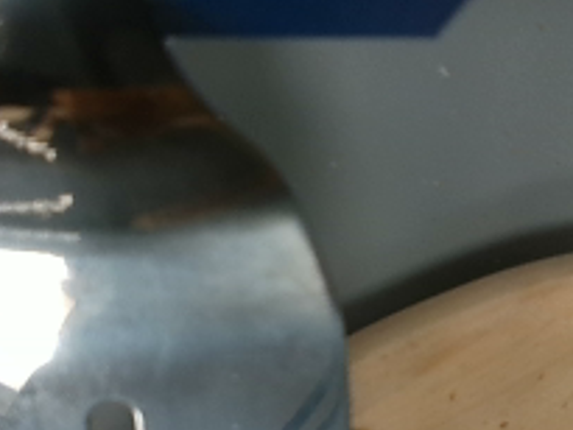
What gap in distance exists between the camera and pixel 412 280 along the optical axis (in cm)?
14.3

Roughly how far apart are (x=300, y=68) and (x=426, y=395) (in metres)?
0.053

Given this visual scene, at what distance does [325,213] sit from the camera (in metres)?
0.135

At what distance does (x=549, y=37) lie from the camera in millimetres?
138

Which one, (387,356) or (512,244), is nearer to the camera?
(387,356)

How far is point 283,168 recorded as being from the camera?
132 mm

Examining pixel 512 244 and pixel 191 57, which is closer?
pixel 191 57

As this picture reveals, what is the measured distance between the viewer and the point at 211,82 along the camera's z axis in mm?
126

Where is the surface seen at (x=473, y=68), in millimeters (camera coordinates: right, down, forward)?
(30, -23, 136)

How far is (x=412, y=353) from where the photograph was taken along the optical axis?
12.6 centimetres

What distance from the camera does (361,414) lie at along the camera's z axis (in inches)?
4.95

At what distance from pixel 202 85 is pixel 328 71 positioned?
0.019 metres

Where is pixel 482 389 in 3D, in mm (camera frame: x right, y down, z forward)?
(30, 27, 130)

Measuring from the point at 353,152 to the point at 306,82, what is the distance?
14 millimetres

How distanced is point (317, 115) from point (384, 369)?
40mm

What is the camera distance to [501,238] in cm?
14.5

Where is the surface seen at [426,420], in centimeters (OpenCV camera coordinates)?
(2.1, 3.1, 12.9)

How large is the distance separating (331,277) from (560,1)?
5.7 cm

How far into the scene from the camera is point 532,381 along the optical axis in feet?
0.434

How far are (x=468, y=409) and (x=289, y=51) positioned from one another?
61 mm
